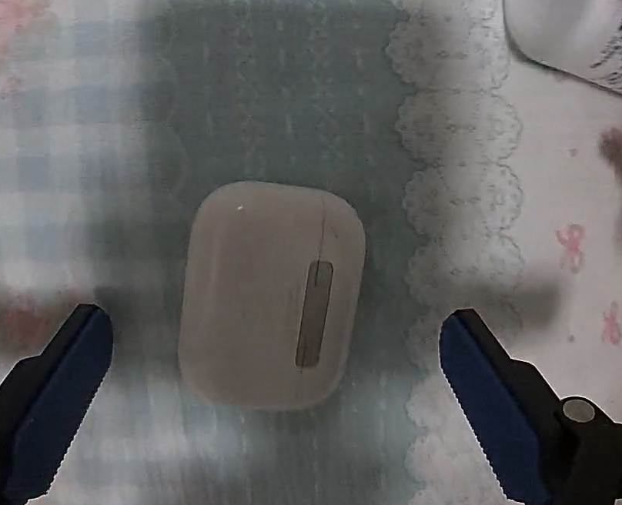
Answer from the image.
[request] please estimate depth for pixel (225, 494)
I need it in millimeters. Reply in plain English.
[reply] In this image, the depth of pixel (225, 494) is roughly 116 mm.
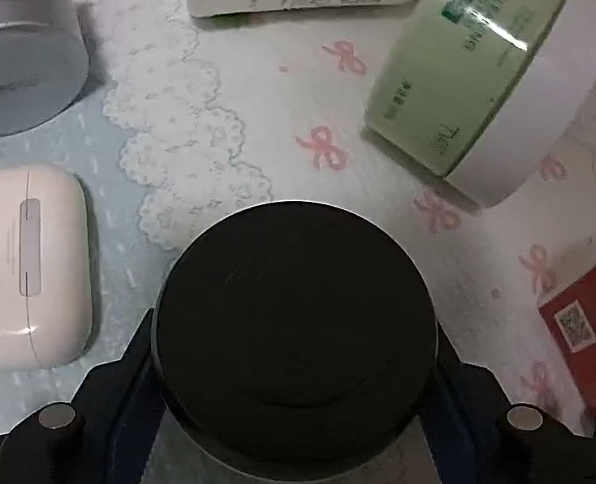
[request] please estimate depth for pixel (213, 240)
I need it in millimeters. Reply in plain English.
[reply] In this image, the depth of pixel (213, 240) is roughly 98 mm.
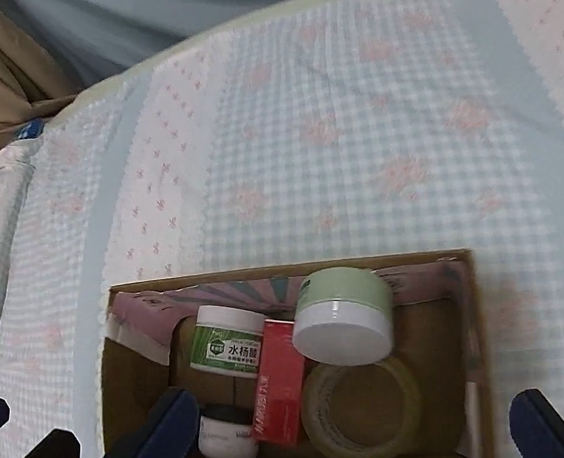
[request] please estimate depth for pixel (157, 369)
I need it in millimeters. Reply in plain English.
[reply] In this image, the depth of pixel (157, 369) is roughly 340 mm.
